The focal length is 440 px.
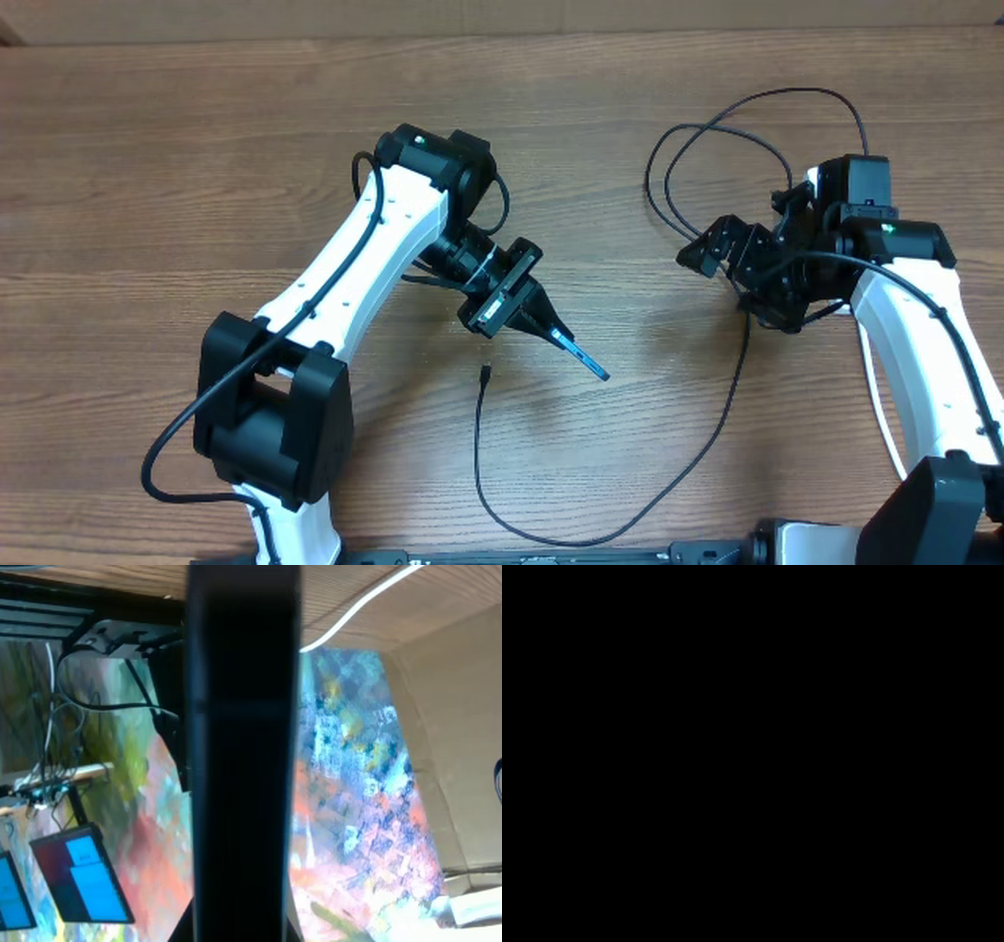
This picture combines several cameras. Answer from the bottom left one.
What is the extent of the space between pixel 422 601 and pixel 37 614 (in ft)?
1.574

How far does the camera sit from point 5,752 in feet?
4.311

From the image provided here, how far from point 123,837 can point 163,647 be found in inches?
48.84

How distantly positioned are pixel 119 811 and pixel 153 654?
119.9 centimetres

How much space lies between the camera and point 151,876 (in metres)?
1.448

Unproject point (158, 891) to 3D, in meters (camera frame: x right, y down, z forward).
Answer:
(-0.307, 0.456, 1.435)

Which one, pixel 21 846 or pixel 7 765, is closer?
pixel 7 765

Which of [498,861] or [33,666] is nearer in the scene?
[498,861]

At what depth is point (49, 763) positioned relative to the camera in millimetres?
1368

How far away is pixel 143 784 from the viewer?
1.389 m

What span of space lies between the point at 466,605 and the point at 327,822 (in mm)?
537

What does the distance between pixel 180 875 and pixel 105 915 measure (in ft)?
1.274

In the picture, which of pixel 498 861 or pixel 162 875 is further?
pixel 162 875

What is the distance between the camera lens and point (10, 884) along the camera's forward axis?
6.478 feet

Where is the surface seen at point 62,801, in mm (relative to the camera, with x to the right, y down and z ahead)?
(-700, 176, 1609)

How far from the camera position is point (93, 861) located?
147.9 centimetres

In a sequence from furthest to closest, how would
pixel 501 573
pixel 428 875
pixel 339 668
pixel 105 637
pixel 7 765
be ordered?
pixel 7 765, pixel 339 668, pixel 428 875, pixel 501 573, pixel 105 637

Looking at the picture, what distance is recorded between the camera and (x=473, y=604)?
2.229 ft

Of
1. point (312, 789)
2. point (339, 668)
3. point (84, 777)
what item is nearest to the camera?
point (339, 668)

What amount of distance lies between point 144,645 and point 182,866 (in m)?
1.060

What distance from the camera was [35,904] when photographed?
209.2 centimetres

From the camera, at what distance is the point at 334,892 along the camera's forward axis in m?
1.029

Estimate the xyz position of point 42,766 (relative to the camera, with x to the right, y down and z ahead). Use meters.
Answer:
(-0.639, 0.042, 1.326)
